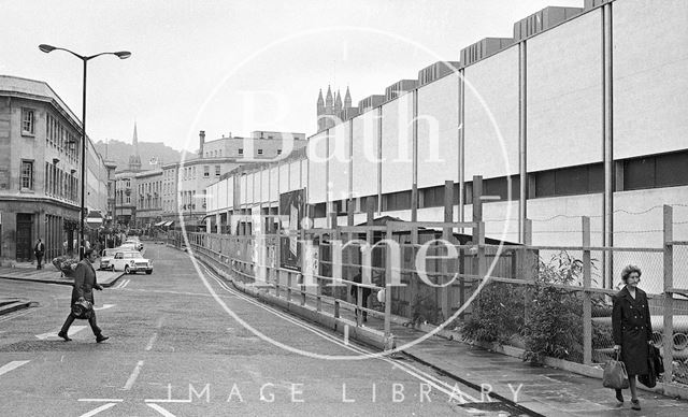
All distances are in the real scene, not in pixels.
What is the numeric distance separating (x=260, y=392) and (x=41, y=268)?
150ft

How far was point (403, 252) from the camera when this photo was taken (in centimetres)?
2153

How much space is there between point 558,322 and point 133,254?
45104 millimetres

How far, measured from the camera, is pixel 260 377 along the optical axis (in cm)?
1269

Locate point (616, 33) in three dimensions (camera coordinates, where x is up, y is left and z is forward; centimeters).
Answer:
(587, -915, 2647)

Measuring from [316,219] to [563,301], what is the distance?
49233 millimetres

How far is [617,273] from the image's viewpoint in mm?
25594

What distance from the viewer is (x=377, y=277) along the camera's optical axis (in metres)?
22.0

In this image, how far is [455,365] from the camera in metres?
14.2

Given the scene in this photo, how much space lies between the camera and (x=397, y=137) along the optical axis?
4494 cm

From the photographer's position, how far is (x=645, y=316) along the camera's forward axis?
10.5 meters

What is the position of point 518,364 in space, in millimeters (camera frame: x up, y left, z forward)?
(-2845, -3177, 14336)

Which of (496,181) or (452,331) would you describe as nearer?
(452,331)

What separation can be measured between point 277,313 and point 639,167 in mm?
12733

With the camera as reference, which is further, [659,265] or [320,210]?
[320,210]

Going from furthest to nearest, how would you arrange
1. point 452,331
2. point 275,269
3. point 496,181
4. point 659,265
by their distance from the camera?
point 496,181, point 275,269, point 659,265, point 452,331

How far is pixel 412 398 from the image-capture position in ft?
37.3

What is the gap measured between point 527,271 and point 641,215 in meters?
11.3

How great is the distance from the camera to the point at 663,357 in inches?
451

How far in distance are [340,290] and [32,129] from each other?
40.3 m

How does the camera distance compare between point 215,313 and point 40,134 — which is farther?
point 40,134

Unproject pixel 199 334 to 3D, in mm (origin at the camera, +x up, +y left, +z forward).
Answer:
(-3020, 3457, 18844)

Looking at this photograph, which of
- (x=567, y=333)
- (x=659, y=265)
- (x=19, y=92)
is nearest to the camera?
(x=567, y=333)
